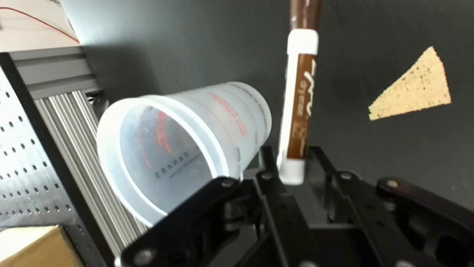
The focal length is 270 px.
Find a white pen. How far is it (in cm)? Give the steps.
Location: (300, 103)
Opposite edges: (285, 90), (313, 93)
Size in pixels = sqrt((313 - 285)^2 + (93 - 90)^2) = 28 px
Physical size: about 1.6 cm
Distance = focal length * physical size / size in pixels = 270 * 1.6 / 28 = 15.4 cm
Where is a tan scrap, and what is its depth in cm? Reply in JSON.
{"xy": [414, 89], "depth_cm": 18.4}
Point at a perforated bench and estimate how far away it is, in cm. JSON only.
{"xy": [33, 163], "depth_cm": 29.4}
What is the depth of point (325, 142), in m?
0.227
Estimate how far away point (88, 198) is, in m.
0.298
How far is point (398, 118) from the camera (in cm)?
19.5
